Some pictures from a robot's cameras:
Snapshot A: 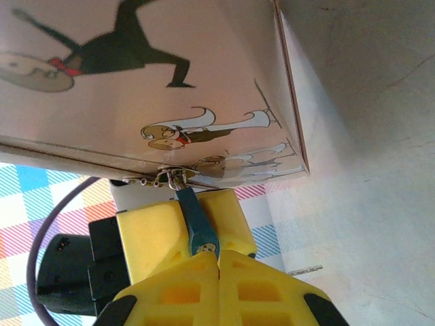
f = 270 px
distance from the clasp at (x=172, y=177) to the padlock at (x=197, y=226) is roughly 3.3 centimetres
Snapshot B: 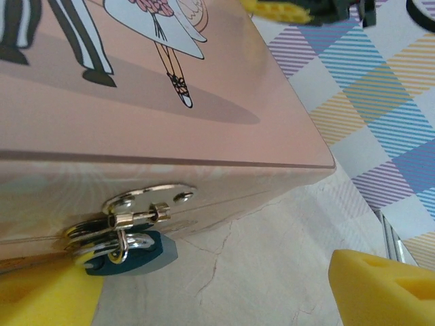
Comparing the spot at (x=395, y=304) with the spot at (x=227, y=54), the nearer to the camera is the spot at (x=395, y=304).
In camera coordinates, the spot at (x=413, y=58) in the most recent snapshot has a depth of 48.2 centimetres.
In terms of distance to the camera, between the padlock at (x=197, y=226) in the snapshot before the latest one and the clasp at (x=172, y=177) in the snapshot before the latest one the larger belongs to the clasp.
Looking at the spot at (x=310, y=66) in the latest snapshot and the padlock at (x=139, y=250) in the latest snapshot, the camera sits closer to the padlock at (x=139, y=250) in the latest snapshot.
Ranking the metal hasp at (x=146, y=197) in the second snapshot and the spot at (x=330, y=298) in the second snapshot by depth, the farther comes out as the spot at (x=330, y=298) in the second snapshot.
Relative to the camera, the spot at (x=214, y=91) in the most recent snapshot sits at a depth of 9.5 centimetres.
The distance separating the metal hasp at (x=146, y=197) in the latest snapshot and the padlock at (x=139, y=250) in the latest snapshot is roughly 2.3 centimetres.
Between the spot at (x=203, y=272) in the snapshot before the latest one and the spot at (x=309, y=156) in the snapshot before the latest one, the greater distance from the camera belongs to the spot at (x=309, y=156) in the snapshot before the latest one.
